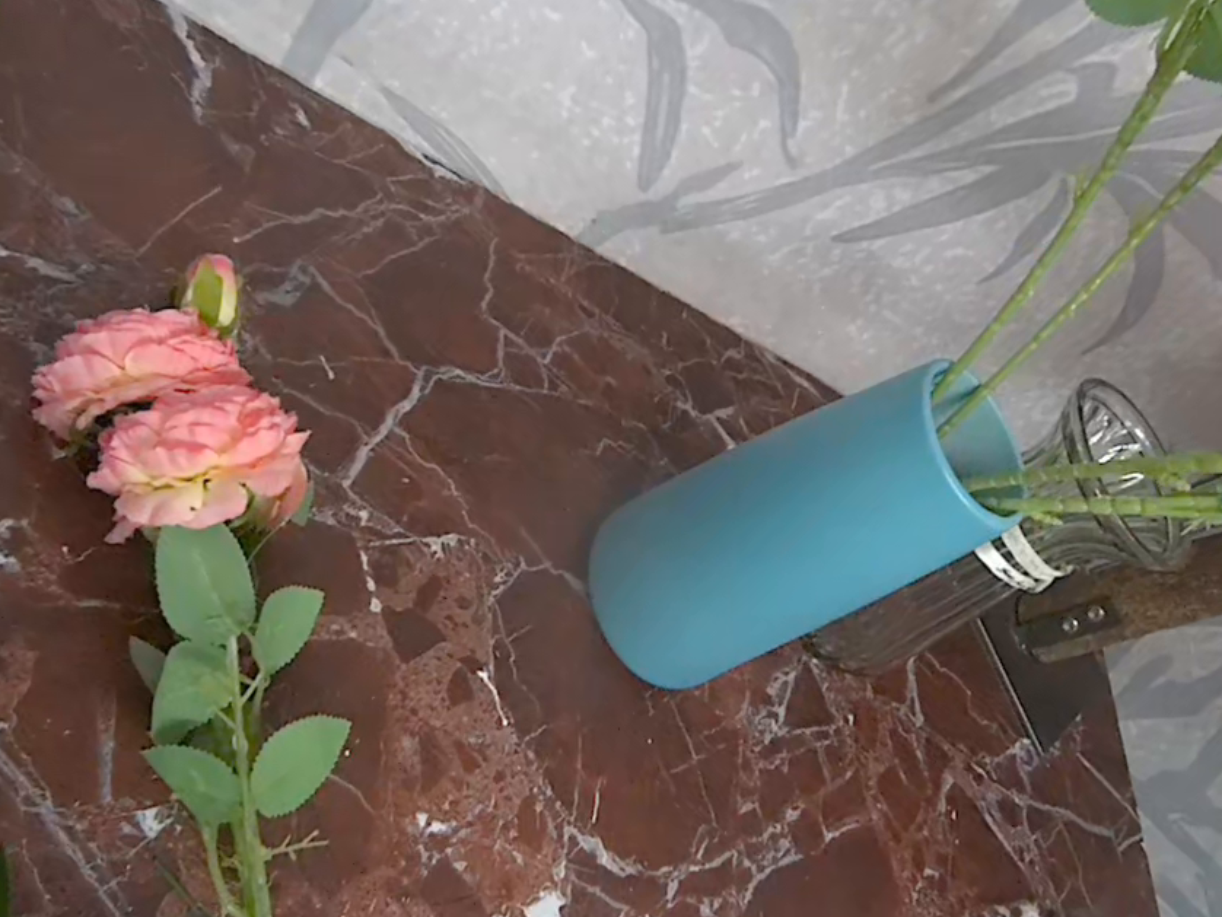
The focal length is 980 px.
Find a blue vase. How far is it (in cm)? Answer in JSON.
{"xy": [817, 516], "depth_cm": 42.0}
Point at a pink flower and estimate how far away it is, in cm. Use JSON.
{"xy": [194, 455], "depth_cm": 35.0}
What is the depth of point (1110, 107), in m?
0.578
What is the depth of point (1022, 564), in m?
0.527
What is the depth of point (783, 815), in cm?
55.2
